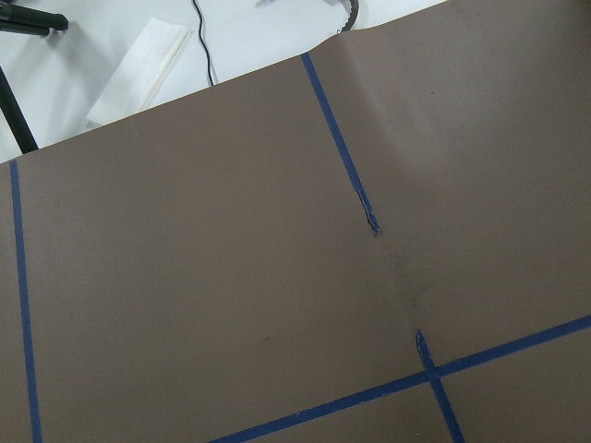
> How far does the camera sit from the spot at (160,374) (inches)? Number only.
17.7
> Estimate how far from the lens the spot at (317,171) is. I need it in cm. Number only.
49.1
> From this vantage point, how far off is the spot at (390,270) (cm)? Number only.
44.4
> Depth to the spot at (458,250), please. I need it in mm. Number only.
439
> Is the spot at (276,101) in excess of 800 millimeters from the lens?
No
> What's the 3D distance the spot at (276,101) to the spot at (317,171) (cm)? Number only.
10.9
